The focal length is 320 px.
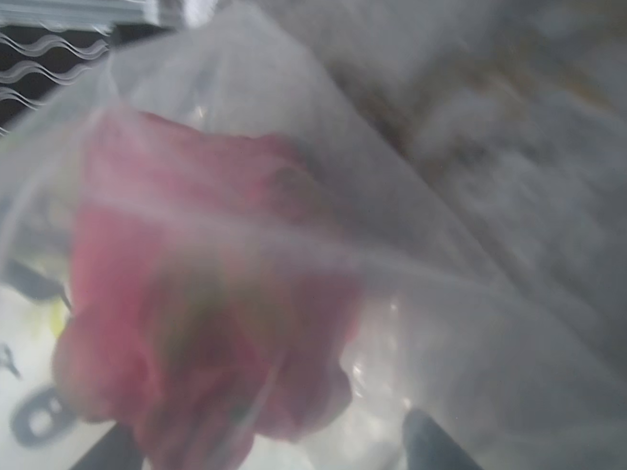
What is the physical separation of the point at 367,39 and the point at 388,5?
11 mm

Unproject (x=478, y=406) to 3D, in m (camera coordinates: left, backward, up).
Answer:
(-0.045, -0.093, -0.045)

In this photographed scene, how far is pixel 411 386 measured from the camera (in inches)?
4.31

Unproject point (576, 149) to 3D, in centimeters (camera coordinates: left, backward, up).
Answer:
(-5.2, -7.2, 1.6)

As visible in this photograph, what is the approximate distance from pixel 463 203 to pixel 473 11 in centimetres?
4.4

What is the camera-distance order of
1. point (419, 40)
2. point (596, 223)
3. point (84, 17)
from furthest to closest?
point (84, 17) > point (419, 40) > point (596, 223)

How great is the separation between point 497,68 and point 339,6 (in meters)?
0.069

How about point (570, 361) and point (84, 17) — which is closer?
point (570, 361)

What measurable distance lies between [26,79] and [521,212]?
68.4 centimetres

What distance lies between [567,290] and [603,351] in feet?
0.041

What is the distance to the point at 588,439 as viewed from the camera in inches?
2.94

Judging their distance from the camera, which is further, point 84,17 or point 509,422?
point 84,17

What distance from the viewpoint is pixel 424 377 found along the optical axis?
4.17 inches

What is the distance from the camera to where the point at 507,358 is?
0.087m

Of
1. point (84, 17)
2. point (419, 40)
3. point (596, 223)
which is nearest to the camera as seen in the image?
point (596, 223)

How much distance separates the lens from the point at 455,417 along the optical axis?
9.9 cm

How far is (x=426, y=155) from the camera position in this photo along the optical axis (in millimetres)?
101

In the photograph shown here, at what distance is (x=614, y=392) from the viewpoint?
0.231ft

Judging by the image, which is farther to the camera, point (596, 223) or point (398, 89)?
point (398, 89)

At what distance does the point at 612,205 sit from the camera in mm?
68

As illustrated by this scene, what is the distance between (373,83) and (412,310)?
0.073 meters

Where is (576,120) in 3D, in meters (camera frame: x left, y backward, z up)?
(-0.052, -0.071, 0.021)

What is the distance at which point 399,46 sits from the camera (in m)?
0.105
